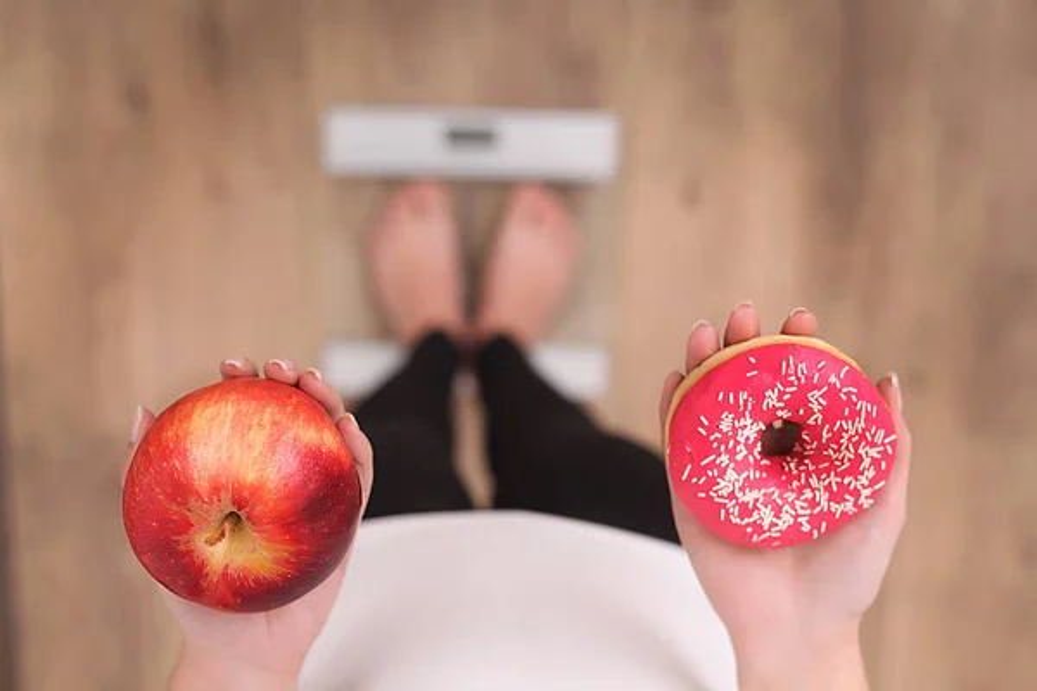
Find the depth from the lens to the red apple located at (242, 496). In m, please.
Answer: 0.475
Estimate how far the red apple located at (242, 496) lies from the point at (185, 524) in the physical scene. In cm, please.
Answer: 2.2
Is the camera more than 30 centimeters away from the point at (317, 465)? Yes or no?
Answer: Yes
